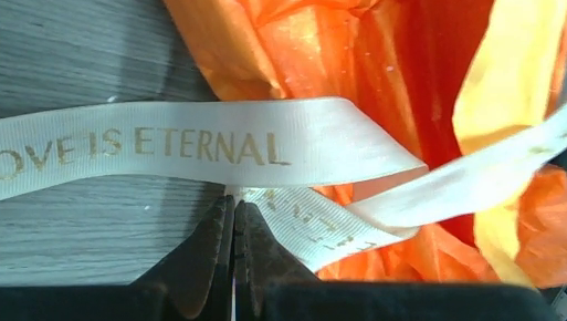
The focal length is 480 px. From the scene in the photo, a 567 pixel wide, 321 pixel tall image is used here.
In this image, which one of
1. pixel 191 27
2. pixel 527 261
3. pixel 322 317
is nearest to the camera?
pixel 322 317

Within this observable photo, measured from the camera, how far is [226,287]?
0.081m

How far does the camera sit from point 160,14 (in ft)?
0.491

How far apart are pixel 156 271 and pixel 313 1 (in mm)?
91

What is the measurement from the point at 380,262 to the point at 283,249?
0.112m

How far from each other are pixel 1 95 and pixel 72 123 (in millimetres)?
22

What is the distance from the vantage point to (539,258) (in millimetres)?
198

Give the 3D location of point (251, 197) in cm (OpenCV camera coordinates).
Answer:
(-1.0, 1.1, 14.4)

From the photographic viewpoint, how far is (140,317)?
0.032m

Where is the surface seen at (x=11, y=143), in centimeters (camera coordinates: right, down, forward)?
(-8.0, -0.5, 13.2)

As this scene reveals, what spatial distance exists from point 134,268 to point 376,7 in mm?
130

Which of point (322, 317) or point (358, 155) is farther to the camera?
point (358, 155)

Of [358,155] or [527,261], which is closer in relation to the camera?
[358,155]

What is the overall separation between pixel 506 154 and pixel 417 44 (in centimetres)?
4.4

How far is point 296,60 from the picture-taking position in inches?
5.64

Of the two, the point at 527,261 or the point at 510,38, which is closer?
the point at 510,38

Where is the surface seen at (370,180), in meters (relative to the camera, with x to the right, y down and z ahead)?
(0.027, 0.006, 0.156)

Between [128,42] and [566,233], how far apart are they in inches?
7.05

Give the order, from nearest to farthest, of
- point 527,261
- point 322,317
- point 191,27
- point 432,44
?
point 322,317
point 191,27
point 432,44
point 527,261

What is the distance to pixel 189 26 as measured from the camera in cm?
13.4

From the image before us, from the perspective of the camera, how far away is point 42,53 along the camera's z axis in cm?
13.0

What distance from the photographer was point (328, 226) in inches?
5.98

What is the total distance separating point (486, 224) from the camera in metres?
0.175
